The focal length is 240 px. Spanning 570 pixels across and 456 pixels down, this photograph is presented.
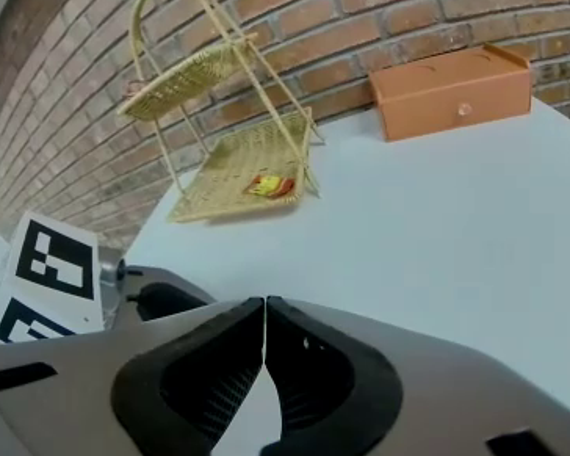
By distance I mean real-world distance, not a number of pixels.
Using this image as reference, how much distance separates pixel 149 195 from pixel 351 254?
2.205ft

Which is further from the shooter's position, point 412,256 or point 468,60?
point 468,60

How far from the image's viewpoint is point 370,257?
0.238 m

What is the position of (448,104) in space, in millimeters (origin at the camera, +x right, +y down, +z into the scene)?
(239, -165, 274)

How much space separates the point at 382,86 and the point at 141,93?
0.342 metres

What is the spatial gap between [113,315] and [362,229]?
249 millimetres

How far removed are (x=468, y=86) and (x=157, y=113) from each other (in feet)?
1.406

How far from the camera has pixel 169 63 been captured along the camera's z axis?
1.266 feet

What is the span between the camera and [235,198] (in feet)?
1.207

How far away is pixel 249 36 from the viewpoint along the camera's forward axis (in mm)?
282

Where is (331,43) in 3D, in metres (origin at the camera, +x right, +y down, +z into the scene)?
(0.092, -0.333, 0.351)

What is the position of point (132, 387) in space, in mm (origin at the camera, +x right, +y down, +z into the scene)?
(-34, 38, 45)

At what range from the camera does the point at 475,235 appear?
200 mm

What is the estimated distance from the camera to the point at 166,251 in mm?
382

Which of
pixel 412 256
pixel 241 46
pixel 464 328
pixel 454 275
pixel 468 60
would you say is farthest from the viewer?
pixel 468 60

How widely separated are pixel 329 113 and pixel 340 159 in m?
0.154

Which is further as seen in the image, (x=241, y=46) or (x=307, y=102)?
(x=307, y=102)

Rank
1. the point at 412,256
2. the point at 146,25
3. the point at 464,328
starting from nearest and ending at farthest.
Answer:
1. the point at 464,328
2. the point at 412,256
3. the point at 146,25

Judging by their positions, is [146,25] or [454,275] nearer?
[454,275]

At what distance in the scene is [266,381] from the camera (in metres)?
0.195

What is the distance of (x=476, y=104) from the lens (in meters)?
0.262

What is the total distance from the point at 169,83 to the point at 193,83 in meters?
0.026

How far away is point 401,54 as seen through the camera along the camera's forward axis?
1.154 ft
